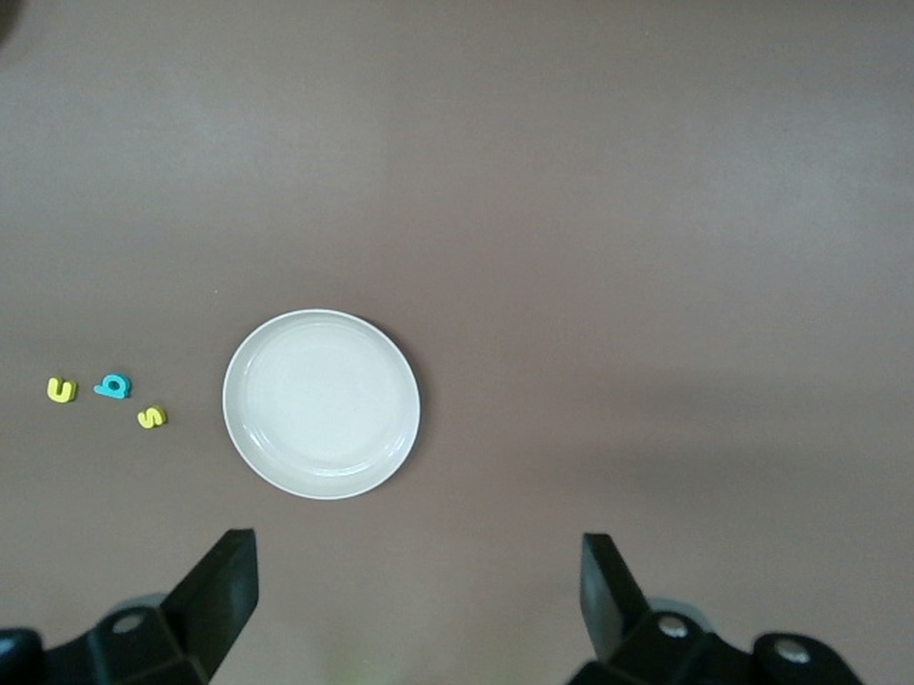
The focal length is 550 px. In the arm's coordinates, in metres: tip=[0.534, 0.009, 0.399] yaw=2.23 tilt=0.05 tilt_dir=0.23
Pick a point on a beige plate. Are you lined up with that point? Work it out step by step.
Beige plate: pixel (322, 403)
Going straight down, the gripper lands at: (454, 338)
Error right in the image ≈ -0.140 m
Error up in the image ≈ -0.068 m
Image right, in the arm's axes = (cos(yaw), sin(yaw)) = (cos(2.23), sin(2.23)) = (-0.612, 0.790)
Image up, in the arm's axes = (-sin(yaw), cos(yaw)) = (-0.790, -0.612)
Move = error right * image right + error up * image up = -0.140 * (-0.612, 0.790) + (-0.068) * (-0.790, -0.612) = (0.139, -0.069) m
Goal = tip + move = (0.534, 0.009) + (0.139, -0.069) = (0.673, -0.060) m
Length of the move = sqrt(0.139^2 + (-0.069)^2) = 0.155 m
Lined up (within 0.02 m)? 0.155 >= 0.02, so no
